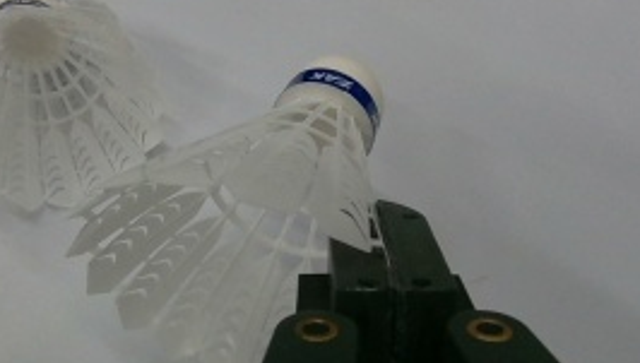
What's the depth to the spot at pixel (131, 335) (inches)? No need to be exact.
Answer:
6in
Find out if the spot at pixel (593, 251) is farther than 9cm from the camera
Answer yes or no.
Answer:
yes
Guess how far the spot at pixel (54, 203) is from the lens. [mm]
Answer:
172mm
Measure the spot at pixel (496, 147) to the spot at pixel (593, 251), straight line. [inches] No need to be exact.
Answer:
2in
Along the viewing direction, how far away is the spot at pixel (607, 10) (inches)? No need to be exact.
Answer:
8in
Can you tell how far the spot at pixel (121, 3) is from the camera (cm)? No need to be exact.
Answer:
23cm
